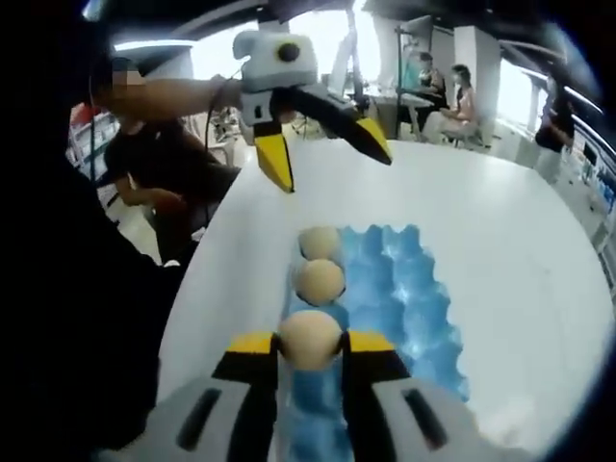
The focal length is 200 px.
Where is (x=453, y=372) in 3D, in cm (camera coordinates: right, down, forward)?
(11.7, 11.0, 10.6)

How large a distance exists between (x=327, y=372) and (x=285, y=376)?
4.6cm

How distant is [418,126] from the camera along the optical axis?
63.51 inches

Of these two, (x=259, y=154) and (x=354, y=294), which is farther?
(x=354, y=294)

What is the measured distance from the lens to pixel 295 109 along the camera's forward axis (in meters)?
0.189

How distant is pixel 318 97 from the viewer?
0.165 m

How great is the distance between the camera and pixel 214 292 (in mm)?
213

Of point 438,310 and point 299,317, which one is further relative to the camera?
point 438,310

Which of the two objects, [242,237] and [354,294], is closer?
[354,294]

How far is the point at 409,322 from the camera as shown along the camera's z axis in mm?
141

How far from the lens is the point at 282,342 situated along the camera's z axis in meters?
0.101

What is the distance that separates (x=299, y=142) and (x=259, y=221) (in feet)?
1.109

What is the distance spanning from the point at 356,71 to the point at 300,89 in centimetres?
58.0

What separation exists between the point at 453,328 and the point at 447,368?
0.035 metres

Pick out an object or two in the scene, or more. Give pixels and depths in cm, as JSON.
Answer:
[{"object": "egg", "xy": [312, 339], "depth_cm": 9.5}, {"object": "blue tray", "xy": [408, 289], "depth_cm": 16.6}]

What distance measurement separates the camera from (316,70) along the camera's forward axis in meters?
0.158

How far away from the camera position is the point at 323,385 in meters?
0.117

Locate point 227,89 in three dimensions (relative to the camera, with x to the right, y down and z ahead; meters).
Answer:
(-0.115, -0.206, 0.207)
